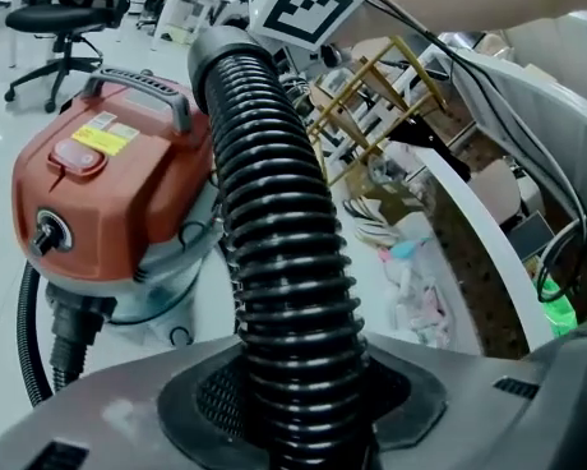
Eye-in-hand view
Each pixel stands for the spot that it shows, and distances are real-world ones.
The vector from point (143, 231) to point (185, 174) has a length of 8 centimeters.
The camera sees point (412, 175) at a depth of 122 centimeters.
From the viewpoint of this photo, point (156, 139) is 17 centimeters away.
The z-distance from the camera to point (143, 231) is 17 centimeters.
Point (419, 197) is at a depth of 98 centimeters.
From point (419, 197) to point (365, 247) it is 55 centimeters.
